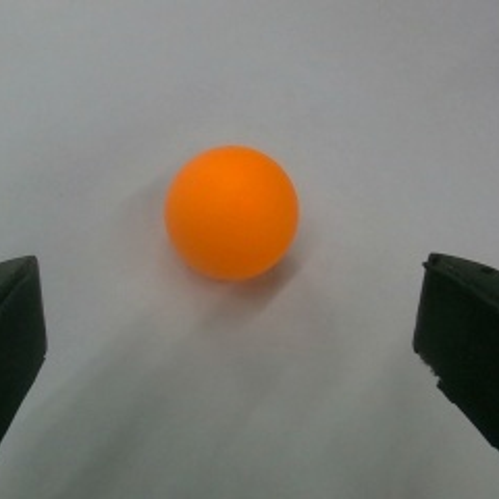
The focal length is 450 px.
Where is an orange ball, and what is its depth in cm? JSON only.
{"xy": [231, 198], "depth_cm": 12.0}
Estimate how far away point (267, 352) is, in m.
0.135
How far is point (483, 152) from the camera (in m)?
0.186
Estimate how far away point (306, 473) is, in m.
0.119
